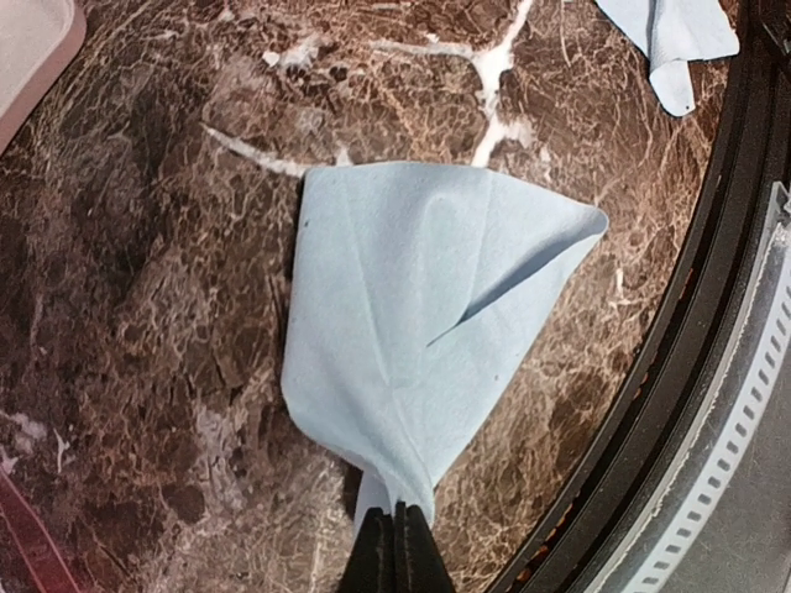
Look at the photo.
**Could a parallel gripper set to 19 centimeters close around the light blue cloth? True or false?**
True

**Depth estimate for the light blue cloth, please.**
13.1 centimeters

